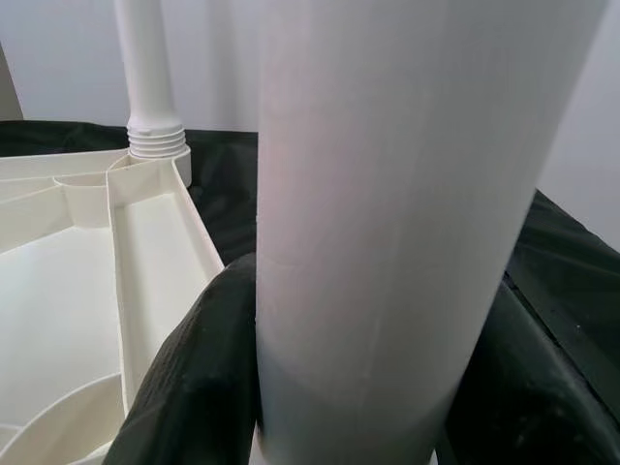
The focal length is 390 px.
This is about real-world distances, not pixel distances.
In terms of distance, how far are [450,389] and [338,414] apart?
0.058 feet

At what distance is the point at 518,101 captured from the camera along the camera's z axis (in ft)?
0.159

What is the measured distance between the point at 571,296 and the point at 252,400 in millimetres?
339

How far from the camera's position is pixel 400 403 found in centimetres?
5.6

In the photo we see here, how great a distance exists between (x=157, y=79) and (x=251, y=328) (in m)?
0.449

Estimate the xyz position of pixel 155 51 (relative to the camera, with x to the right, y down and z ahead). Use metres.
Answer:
(-0.171, -0.192, 0.425)

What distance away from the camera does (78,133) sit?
0.519m

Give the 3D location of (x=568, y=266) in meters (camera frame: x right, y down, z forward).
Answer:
(0.237, 0.036, 0.362)

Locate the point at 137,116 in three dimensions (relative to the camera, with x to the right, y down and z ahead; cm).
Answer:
(-20.2, -12.9, 45.2)

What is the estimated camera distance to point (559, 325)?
0.937 ft

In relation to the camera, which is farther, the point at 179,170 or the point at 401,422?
the point at 179,170

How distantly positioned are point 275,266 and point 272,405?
2.4cm

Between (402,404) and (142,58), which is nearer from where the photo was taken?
(402,404)

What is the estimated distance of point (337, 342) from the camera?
5.3cm

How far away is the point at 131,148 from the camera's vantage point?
0.461m

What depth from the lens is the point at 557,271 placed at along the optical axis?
352mm

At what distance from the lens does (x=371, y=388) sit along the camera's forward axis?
0.179 feet

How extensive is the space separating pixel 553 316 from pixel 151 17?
1.526ft

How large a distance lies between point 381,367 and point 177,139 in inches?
18.31

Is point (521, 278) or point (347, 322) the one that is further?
point (521, 278)

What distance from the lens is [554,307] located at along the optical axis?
30.5 centimetres
